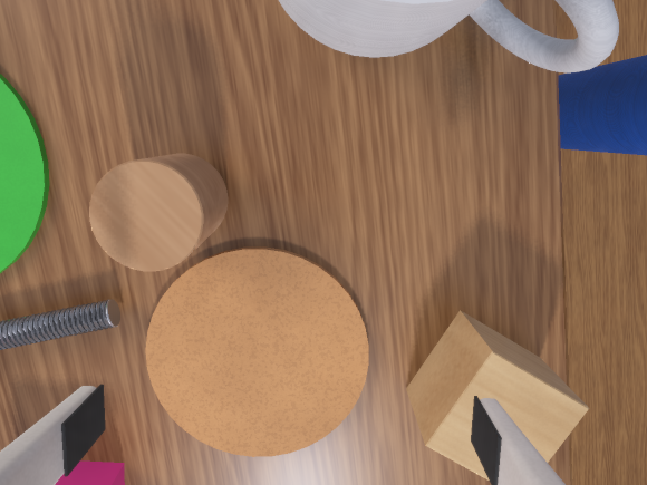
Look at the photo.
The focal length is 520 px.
Q: What's the camera's distance to the block at [489, 374]? Answer in a sentence.
A: The camera is separated from the block at [489, 374] by 183 mm.
Q: What's the camera's distance to the cylinder at [157, 210]? Answer in a sentence.
A: The camera is separated from the cylinder at [157, 210] by 165 mm.
Q: What's the camera's distance to the coaster at [257, 351]? Answer in a sentence.
A: The camera is separated from the coaster at [257, 351] by 222 mm.
Q: What's the camera's distance to the spot at pixel [175, 213]? Answer in a sentence.
A: The camera is separated from the spot at pixel [175, 213] by 166 mm.
Q: What's the camera's distance to the spot at pixel [643, 425]? Answer in a sentence.
A: The camera is separated from the spot at pixel [643, 425] by 1111 mm.
Q: What's the camera's distance to the spot at pixel [611, 306]? Answer in a sentence.
A: The camera is separated from the spot at pixel [611, 306] by 1053 mm.
Q: What is the distance between the camera and the spot at pixel [46, 316]? Answer in a sentence.
A: From the viewpoint of this photo, the spot at pixel [46, 316] is 210 mm away.
Q: The cylinder at [157, 210] from the block at [489, 374], distance? Answer in a sentence.
A: The real-world distance between the cylinder at [157, 210] and the block at [489, 374] is approximately 127 mm.
